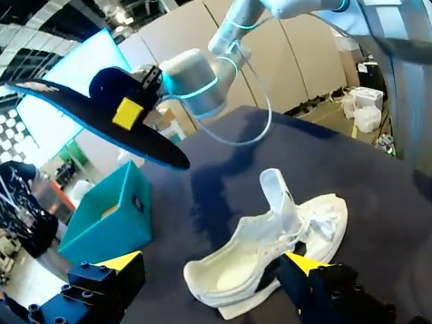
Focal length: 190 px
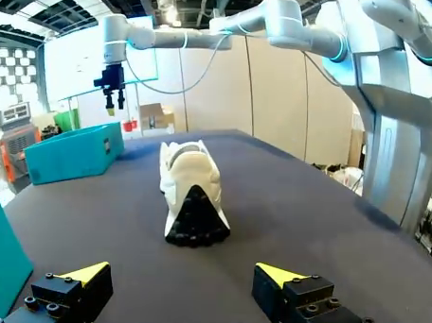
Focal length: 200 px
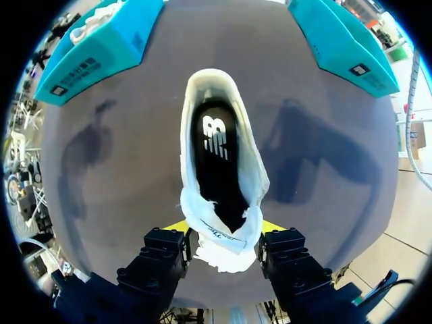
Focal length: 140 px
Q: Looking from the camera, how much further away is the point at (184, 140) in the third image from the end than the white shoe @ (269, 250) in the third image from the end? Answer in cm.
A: 86 cm.
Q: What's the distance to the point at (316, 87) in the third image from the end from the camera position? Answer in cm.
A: 238 cm.
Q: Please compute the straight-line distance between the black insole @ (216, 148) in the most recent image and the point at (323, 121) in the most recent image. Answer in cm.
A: 24 cm.
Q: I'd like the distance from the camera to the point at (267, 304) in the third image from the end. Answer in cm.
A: 23 cm.
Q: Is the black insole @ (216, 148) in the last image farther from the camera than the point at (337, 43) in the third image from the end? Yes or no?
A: No.
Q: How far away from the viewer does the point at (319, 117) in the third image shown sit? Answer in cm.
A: 24 cm.
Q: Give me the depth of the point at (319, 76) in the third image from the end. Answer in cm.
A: 230 cm.
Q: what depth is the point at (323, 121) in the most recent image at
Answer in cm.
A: 24 cm.
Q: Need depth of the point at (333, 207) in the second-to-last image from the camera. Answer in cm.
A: 34 cm.
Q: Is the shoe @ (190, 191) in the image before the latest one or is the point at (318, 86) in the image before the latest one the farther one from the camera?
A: The point at (318, 86) in the image before the latest one.
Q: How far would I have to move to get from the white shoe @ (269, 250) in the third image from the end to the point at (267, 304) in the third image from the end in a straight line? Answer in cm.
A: 12 cm.
